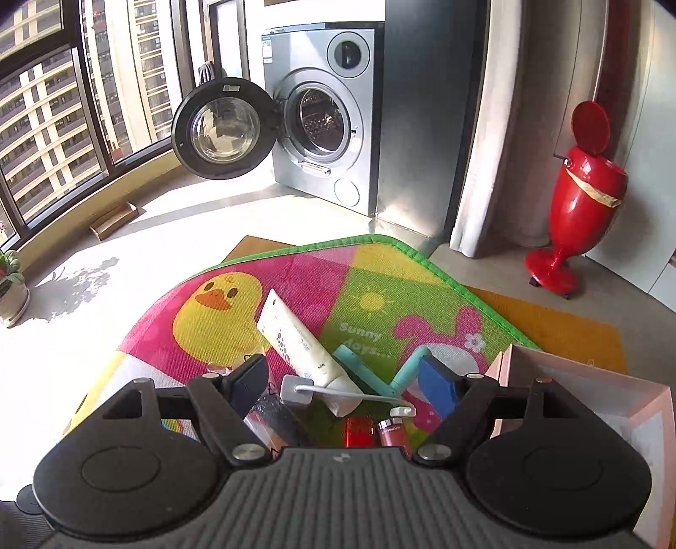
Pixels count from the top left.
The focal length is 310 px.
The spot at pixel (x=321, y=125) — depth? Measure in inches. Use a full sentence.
The spot at pixel (x=321, y=125) appears at a camera distance of 49.7 in.
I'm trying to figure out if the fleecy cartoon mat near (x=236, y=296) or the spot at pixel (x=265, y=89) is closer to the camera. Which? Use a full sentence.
When the fleecy cartoon mat near (x=236, y=296) and the spot at pixel (x=265, y=89) are compared by distance to the camera, the closer is the fleecy cartoon mat near (x=236, y=296).
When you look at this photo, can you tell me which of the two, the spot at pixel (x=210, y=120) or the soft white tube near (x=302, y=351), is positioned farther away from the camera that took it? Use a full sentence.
Of the two, the spot at pixel (x=210, y=120) and the soft white tube near (x=302, y=351), the farther is the spot at pixel (x=210, y=120).
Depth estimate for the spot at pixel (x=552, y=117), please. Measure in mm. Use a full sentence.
In camera coordinates, the spot at pixel (x=552, y=117) has a depth of 810 mm.
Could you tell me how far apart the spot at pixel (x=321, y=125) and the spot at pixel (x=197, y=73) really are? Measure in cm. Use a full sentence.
The spot at pixel (x=197, y=73) lies at a distance from the spot at pixel (x=321, y=125) of about 101.8 cm.
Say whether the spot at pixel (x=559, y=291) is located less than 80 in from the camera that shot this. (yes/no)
yes
